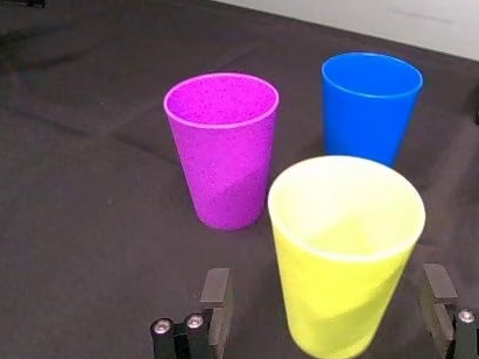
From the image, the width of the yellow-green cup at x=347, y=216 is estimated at 5.6cm.
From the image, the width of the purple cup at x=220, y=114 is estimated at 5.3cm.
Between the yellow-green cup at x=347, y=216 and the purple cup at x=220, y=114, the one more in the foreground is the yellow-green cup.
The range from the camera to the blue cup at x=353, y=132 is 28.2cm.
